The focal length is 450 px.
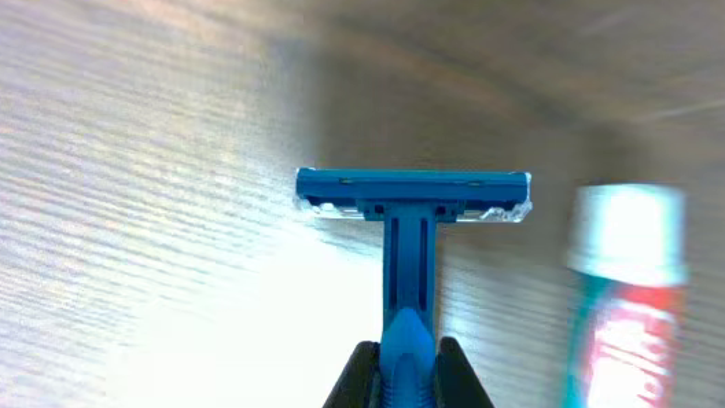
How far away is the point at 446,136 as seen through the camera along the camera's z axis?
0.454 ft

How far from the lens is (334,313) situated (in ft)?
0.503

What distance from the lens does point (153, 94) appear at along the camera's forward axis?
0.483ft

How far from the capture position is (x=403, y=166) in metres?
0.142

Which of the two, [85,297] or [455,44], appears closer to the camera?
[455,44]

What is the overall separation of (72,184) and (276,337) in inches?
3.38

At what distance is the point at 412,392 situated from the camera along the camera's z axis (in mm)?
76

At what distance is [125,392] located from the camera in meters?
0.169

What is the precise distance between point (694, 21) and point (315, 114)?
11.7 cm

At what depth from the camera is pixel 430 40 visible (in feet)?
0.440

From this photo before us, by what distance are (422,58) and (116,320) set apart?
0.456 feet

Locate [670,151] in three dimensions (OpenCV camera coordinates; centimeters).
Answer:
(9.6, -1.6, 13.1)

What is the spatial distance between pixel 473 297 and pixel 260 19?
4.38 inches

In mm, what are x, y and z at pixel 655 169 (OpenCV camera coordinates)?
(92, -11, 133)

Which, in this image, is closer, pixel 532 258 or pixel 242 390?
pixel 532 258

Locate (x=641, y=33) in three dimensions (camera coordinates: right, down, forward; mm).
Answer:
(83, -51, 126)

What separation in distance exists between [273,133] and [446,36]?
62 mm

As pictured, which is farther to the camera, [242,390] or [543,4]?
[242,390]

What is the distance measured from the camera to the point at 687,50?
0.412 ft

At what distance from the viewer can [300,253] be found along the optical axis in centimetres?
15.1

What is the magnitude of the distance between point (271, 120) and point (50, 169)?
0.078 m
